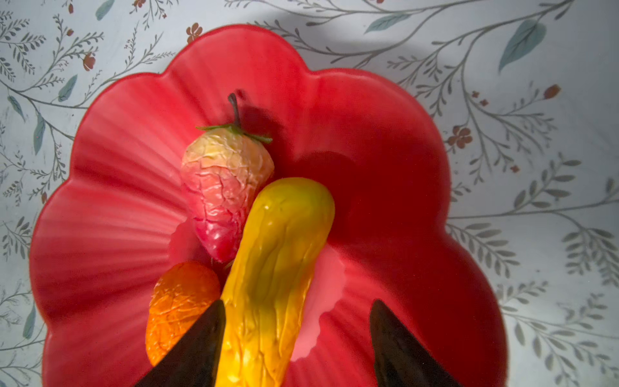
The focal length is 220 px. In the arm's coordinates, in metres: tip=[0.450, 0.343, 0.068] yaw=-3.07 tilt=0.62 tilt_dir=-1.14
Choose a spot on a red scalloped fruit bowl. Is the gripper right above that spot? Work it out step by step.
Red scalloped fruit bowl: pixel (355, 136)
Spot straight below the gripper: (302, 302)
Offset right in the picture ~ 0.028 m
Offset up in the picture ~ 0.077 m
Picture right, in the arm's axes = (cos(yaw), sin(yaw)) = (cos(-3.07), sin(-3.07)) = (-0.997, -0.072)
Picture up, in the arm's axes = (-sin(yaw), cos(yaw)) = (0.072, -0.997)
Move = offset right * picture right + offset up * picture up = 0.028 * (-0.997, -0.072) + 0.077 * (0.072, -0.997) = (-0.022, -0.079) m
Goal = tip + move = (0.450, 0.343) + (-0.022, -0.079) = (0.428, 0.264) m
Length of the move = sqrt((-0.022)**2 + (-0.079)**2) = 0.082 m
Lined up (within 0.02 m)? 0.082 >= 0.02, so no
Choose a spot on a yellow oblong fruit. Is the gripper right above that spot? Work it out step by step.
Yellow oblong fruit: pixel (289, 223)
Spot straight below the gripper: (302, 302)
Offset right in the picture ~ -0.004 m
Offset up in the picture ~ 0.035 m
Picture right, in the arm's axes = (cos(yaw), sin(yaw)) = (cos(-3.07), sin(-3.07)) = (-0.997, -0.072)
Picture up, in the arm's axes = (-sin(yaw), cos(yaw)) = (0.072, -0.997)
Move = offset right * picture right + offset up * picture up = -0.004 * (-0.997, -0.072) + 0.035 * (0.072, -0.997) = (0.007, -0.035) m
Goal = tip + move = (0.450, 0.343) + (0.007, -0.035) = (0.457, 0.308) m
Length of the move = sqrt(0.007**2 + (-0.035)**2) = 0.036 m
Lined up (within 0.02 m)? 0.036 >= 0.02, so no
